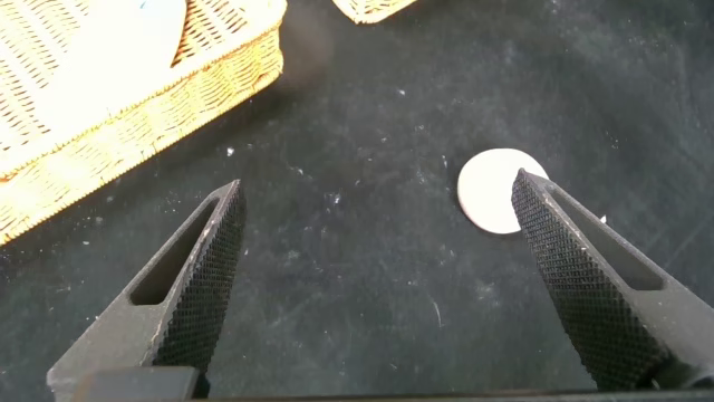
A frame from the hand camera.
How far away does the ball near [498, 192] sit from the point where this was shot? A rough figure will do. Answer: 30 centimetres
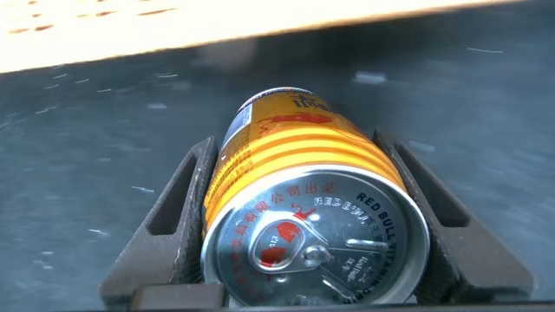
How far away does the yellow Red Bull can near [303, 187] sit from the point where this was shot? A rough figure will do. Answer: 7 centimetres
